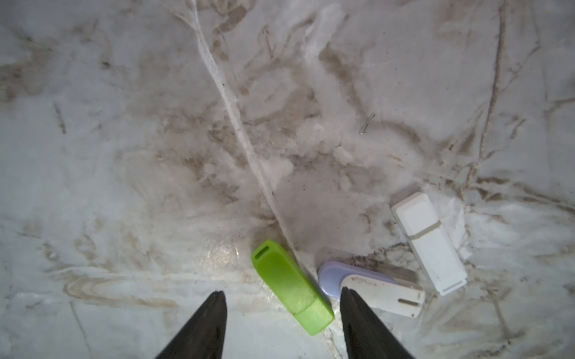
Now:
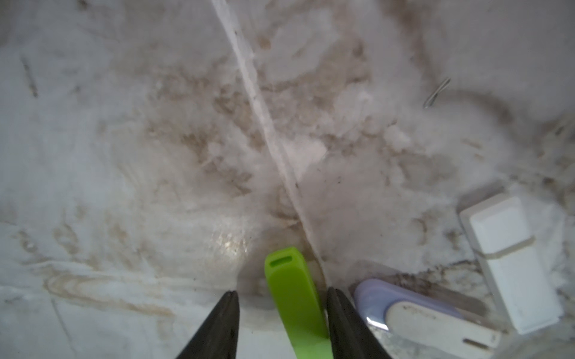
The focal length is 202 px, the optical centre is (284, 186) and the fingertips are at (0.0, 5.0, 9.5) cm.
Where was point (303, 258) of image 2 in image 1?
[280, 249]
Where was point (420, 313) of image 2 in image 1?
[364, 282]
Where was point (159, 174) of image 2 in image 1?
[165, 190]
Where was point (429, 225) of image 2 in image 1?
[371, 218]
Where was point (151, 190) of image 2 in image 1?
[159, 203]
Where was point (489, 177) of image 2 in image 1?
[409, 181]
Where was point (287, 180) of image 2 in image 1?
[265, 189]
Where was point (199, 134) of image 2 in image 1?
[196, 158]
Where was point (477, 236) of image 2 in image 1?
[402, 223]
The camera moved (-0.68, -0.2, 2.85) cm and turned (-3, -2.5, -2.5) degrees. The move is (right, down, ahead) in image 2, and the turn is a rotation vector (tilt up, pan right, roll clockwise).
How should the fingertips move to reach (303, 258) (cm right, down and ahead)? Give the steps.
In image 1: (280, 249)
Lens distortion: small
With the camera's turn undone = (280, 249) rotated by (3, 2.5, 2.5) degrees = (286, 238)
Parallax in y = 238 − 258 = -20 px
Pixels from centre = 238 − 186 = 52 px
Depth = (focal length × move down − pixels from centre × move ahead) ÷ parallax = (202 × (-0.2) − 52 × 2.85) ÷ (-20) = (-40.4 − 148.2) ÷ (-20) = -188.6 ÷ (-20) = 9.4 cm
Right of the camera ≈ 0.9 cm
Down from the camera ≈ 3.2 cm
Offset = (right, down, depth) − fingertips = (0.9, 3.2, 9.4) − (0.0, 5.0, 9.5) = (0.9, -1.8, -0.1) cm
Would the fingertips close on that exact spot? maybe
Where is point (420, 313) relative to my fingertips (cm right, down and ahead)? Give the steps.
In image 1: (364, 282)
Lens distortion: small
With the camera's turn undone = (364, 282) rotated by (3, 2.5, 2.5) degrees = (368, 274)
Parallax in x = 368 − 420 = -52 px
Pixels from centre = 368 − 284 = 84 px
Depth = (focal length × move right − pixels from centre × move ahead) ÷ parallax = (202 × (-0.68) − 84 × 2.85) ÷ (-52) = (-137.36 − 239.4) ÷ (-52) = -376.76 ÷ (-52) = 7.2 cm
Right of the camera ≈ 4.9 cm
Down from the camera ≈ 4.3 cm
Offset = (right, down, depth) − fingertips = (4.9, 4.3, 7.2) − (0.0, 5.0, 9.5) = (4.9, -0.7, -2.3) cm
Would the fingertips close on that exact spot? maybe
